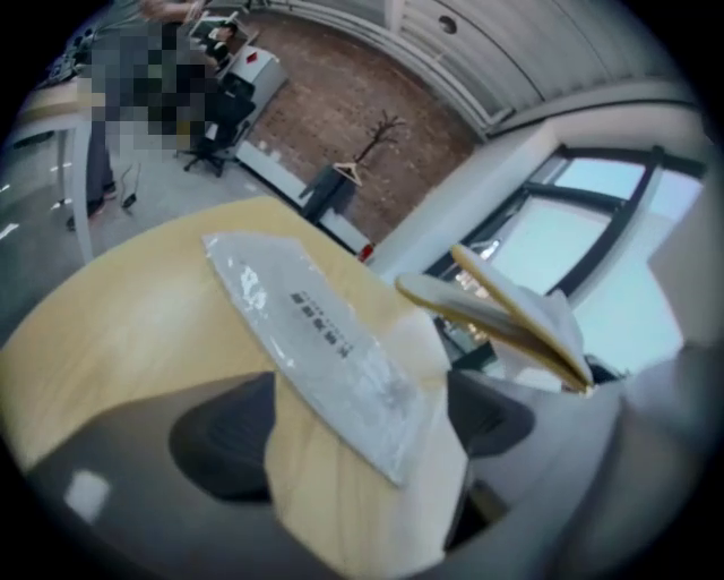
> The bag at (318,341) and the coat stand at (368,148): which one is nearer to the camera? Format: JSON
{"estimate": "bag"}
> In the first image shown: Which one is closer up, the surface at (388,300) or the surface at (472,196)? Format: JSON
{"estimate": "surface at (388,300)"}
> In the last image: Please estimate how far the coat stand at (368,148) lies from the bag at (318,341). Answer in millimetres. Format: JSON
{"estimate_mm": 2301}
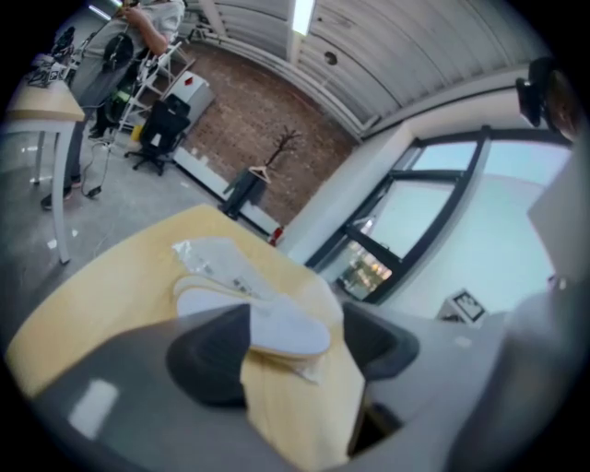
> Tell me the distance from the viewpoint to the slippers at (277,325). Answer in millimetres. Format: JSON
{"estimate_mm": 199}
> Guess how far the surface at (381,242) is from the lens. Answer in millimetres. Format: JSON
{"estimate_mm": 1238}
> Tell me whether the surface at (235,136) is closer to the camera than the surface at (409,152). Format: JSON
{"estimate": false}
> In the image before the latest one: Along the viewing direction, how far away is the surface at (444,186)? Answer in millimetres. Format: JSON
{"estimate_mm": 1855}
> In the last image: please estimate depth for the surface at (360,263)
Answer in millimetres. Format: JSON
{"estimate_mm": 1351}
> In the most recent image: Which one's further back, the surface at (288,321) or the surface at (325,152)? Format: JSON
{"estimate": "surface at (325,152)"}
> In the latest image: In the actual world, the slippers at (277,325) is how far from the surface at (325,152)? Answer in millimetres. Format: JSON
{"estimate_mm": 2798}
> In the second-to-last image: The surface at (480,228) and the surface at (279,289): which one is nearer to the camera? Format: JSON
{"estimate": "surface at (279,289)"}
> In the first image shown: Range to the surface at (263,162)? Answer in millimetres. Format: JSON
{"estimate_mm": 1980}
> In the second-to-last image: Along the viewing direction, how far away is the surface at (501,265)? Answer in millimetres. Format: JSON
{"estimate_mm": 1074}
